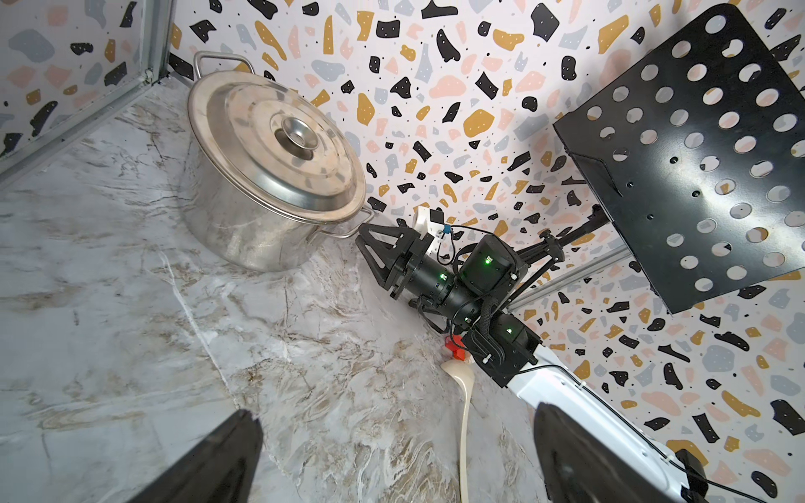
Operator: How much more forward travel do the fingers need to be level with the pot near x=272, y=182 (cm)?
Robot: Approximately 30.4 centimeters
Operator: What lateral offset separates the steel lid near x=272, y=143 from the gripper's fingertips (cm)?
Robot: 17.0 centimeters left
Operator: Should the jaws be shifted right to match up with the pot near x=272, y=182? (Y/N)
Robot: N
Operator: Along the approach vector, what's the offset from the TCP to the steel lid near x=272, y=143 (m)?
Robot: Approximately 0.348 meters
